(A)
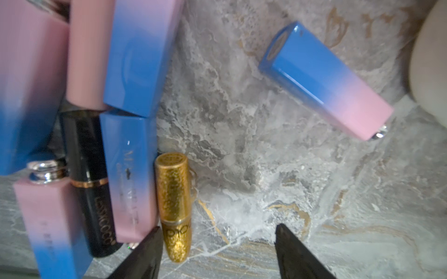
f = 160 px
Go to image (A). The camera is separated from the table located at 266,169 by 10.6 cm.
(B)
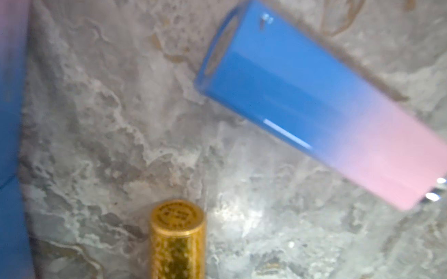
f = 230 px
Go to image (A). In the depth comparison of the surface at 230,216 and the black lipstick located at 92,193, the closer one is the black lipstick located at 92,193.
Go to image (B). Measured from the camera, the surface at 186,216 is 6.8 cm away.
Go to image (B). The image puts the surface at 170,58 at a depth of 6.3 cm.
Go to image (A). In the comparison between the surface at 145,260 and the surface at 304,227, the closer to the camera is the surface at 145,260.
